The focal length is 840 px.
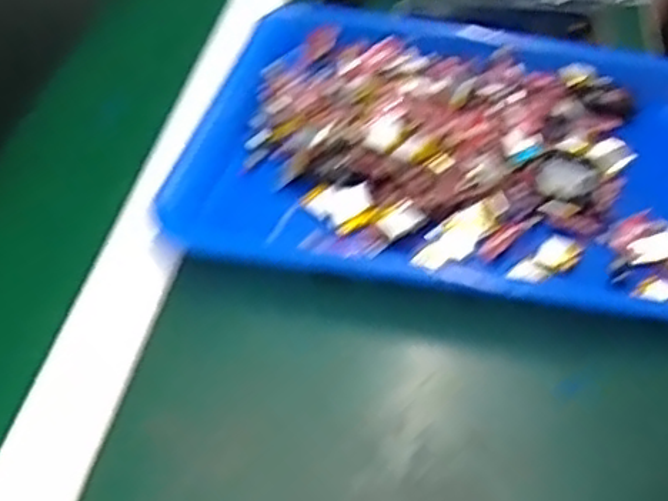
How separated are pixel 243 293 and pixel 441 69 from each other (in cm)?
23.0

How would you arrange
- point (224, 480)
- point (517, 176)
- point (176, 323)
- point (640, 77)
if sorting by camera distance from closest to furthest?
point (224, 480) < point (176, 323) < point (517, 176) < point (640, 77)

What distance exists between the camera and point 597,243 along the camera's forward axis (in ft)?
1.55

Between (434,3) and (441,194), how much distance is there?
0.879 feet

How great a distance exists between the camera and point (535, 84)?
56.7 centimetres

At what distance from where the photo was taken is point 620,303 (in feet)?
1.39

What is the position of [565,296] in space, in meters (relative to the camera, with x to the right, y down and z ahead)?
(0.126, 0.025, 0.439)

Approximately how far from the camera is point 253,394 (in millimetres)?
422

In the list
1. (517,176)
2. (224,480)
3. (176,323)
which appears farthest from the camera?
(517,176)

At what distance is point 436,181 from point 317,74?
15.3 centimetres

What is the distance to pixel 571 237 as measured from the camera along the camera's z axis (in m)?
0.48

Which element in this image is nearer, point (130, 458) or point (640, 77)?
point (130, 458)

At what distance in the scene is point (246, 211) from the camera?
1.632 feet

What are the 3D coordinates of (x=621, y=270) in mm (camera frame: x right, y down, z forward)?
(163, 11, 456)

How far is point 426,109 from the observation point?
0.53 meters

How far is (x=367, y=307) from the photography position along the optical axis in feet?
1.48

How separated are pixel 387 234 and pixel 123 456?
17.4 centimetres

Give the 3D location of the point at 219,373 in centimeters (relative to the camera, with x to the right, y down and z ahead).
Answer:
(-5.4, 6.0, 42.7)

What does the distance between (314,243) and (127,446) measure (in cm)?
14.3

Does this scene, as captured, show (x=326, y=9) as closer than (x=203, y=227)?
No

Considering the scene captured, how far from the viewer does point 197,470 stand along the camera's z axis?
39.7 centimetres

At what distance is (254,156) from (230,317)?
0.13 meters

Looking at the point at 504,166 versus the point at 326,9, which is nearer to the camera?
the point at 504,166
